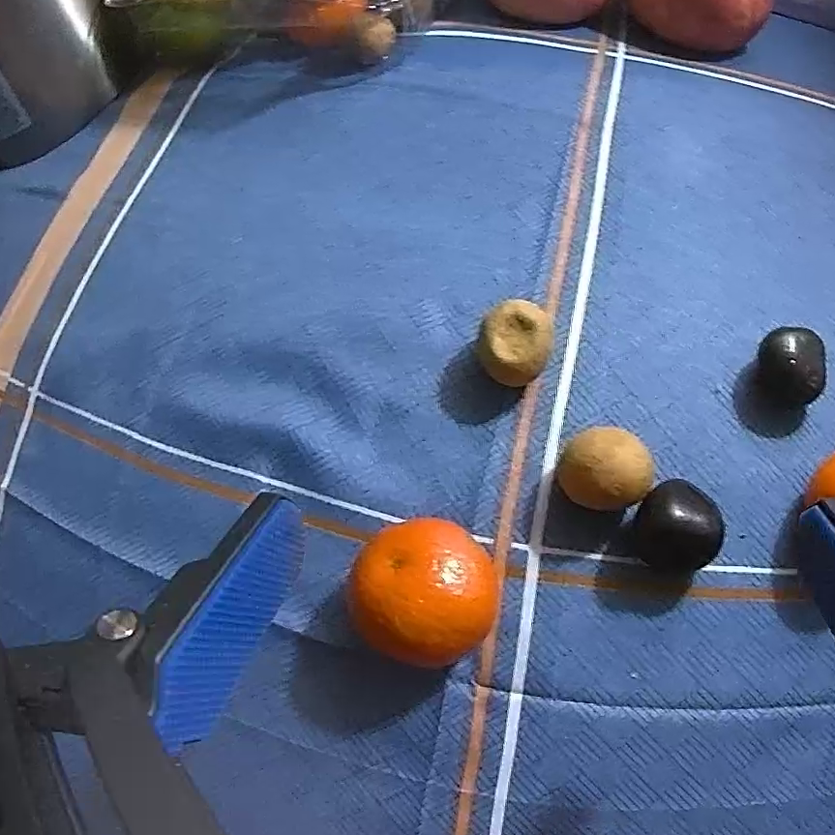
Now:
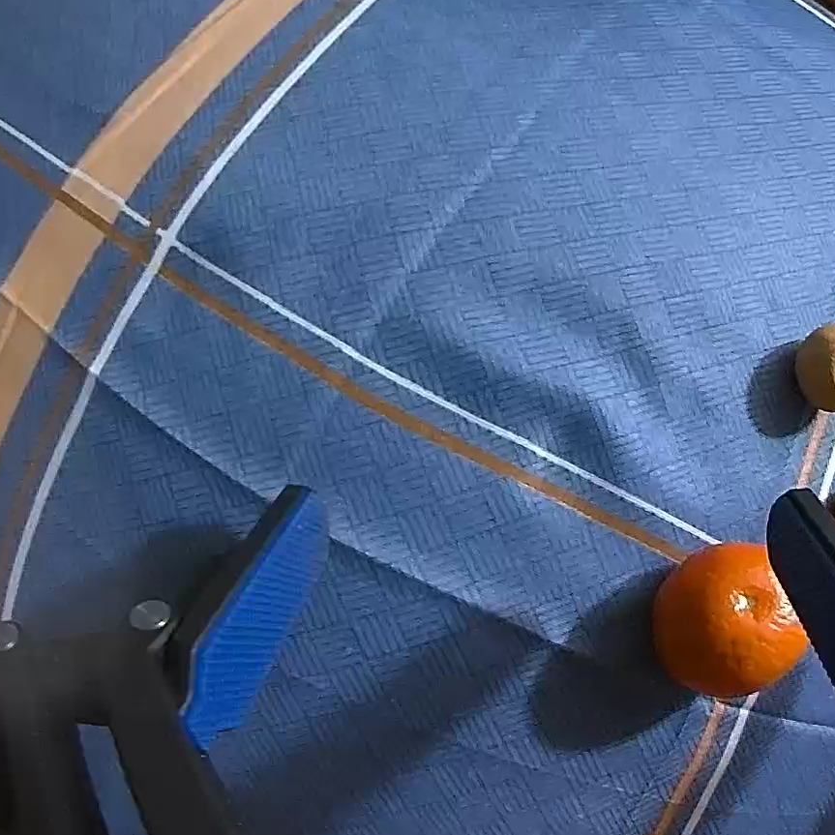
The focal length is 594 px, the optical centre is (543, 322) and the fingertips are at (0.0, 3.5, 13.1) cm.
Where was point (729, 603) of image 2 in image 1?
[377, 569]
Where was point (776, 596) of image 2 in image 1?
[430, 559]
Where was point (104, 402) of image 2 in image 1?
[11, 505]
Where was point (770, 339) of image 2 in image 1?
[459, 339]
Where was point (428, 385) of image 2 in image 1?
[183, 447]
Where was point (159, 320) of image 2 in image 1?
[33, 444]
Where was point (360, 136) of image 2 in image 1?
[133, 290]
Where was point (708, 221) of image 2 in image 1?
[386, 261]
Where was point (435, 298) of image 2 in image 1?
[181, 385]
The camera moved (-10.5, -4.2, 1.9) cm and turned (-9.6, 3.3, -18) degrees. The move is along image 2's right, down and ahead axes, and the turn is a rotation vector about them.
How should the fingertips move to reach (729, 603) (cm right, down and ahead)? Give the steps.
Match in image 1: (377, 569)
Lens distortion: too large to triangulate
Depth: about 11.8 cm
Right of the camera: about 4.2 cm
Down from the camera: about 6.3 cm
From the fingertips = (right, down, depth) - fingertips = (4.2, 6.3, 11.8) - (0.0, 3.5, 13.1) = (4.2, 2.8, -1.3) cm
Between the fingers? no
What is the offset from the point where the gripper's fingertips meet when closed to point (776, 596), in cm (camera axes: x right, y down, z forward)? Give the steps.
Match in image 1: (430, 559)
Lens distortion: too large to triangulate
Depth: about 12.1 cm
Right of the camera: about 5.4 cm
Down from the camera: about 6.4 cm
From the fingertips = (right, down, depth) - fingertips = (5.4, 6.4, 12.1) - (0.0, 3.5, 13.1) = (5.4, 2.9, -1.0) cm
Between the fingers? no
